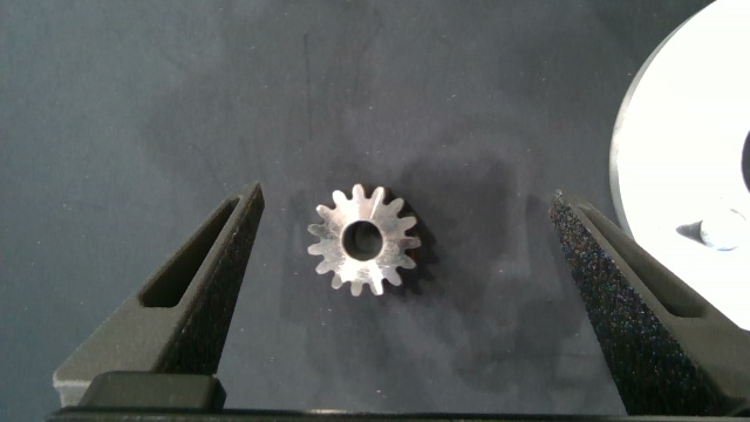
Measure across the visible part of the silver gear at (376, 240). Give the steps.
Real size ≈ 3.8 cm
Edge pixels: (320, 240), (418, 240)
Size in the image = 418 − 320 = 98 px
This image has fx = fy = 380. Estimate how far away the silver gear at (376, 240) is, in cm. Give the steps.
Depth = focal length × real size / size in the image = 380 × 3.8 / 98 = 14.7 cm
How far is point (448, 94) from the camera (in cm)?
15.8
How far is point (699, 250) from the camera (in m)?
0.145
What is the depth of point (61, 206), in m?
0.179
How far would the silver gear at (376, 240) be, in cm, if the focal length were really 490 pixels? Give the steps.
Depth = focal length × real size / size in the image = 490 × 3.8 / 98 = 19.0 cm
